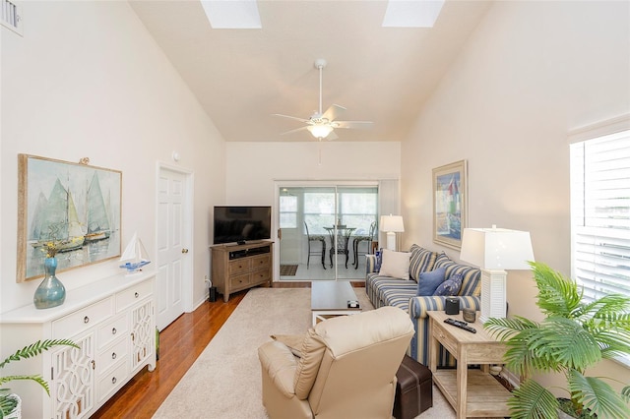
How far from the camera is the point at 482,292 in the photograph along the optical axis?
7.17ft

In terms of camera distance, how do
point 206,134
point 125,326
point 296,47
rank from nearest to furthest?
point 125,326
point 296,47
point 206,134

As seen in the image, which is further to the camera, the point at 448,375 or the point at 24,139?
the point at 448,375

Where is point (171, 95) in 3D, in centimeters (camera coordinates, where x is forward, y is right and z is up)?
(347, -187, 148)

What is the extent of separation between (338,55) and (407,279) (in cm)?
322

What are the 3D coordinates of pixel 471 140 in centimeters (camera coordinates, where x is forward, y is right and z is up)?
(313, 183, 82)

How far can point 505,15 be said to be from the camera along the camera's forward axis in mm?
2541

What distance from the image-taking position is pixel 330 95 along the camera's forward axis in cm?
405

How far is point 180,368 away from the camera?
103 inches

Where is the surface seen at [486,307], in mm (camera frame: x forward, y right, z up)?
(2131, 1374, -784)

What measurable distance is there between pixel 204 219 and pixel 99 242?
2189 millimetres

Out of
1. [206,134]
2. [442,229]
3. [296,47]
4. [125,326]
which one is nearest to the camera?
[125,326]

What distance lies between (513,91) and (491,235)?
4.77 feet

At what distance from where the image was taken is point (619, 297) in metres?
1.36

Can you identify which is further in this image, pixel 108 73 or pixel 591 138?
pixel 108 73

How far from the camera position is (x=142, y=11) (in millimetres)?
2770

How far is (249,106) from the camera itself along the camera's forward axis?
14.3 ft

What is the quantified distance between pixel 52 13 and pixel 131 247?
1.87 meters

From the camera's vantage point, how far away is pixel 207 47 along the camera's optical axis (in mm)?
3244

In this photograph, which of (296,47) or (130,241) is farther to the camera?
(296,47)

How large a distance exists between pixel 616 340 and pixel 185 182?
4.48 meters

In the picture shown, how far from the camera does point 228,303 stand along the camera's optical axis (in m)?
4.39

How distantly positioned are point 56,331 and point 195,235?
2610 millimetres
